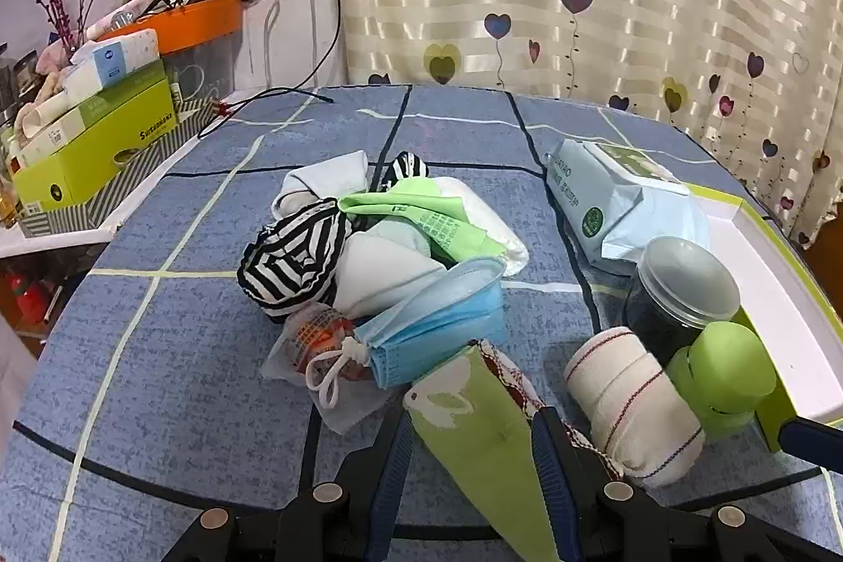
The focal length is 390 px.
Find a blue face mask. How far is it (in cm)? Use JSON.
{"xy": [419, 332], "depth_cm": 16.6}
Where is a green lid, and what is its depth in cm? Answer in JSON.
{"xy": [728, 358], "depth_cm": 14.8}
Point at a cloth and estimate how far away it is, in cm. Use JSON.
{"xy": [465, 415], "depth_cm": 15.3}
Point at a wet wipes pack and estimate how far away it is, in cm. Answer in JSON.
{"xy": [616, 196], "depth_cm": 23.1}
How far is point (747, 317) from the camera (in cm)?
19.8
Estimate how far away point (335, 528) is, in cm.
6.8
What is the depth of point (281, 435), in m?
0.16
